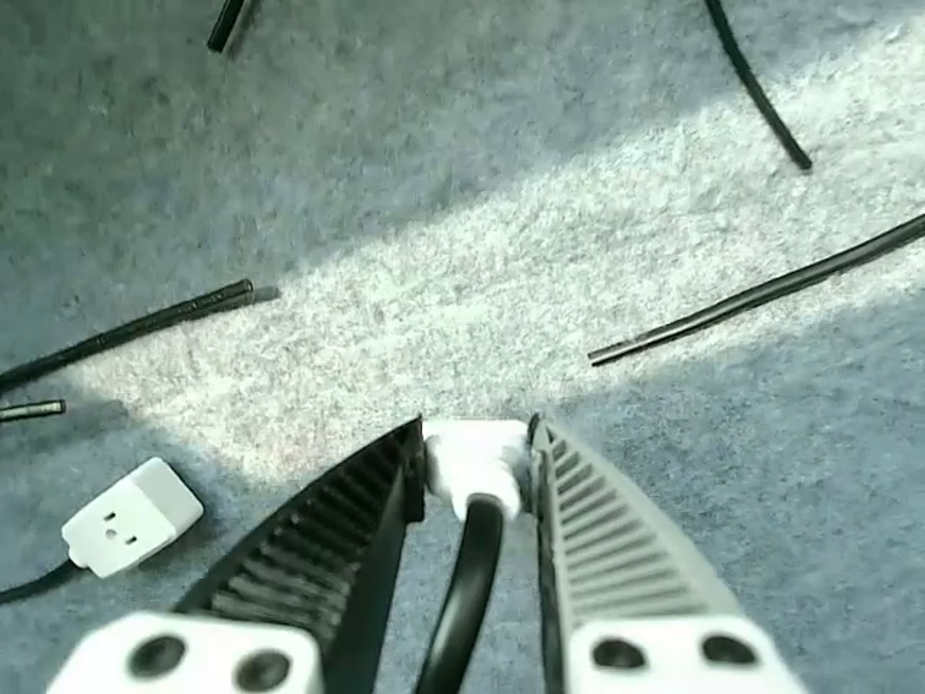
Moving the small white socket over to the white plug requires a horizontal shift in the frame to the right.
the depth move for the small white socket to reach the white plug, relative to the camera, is closer
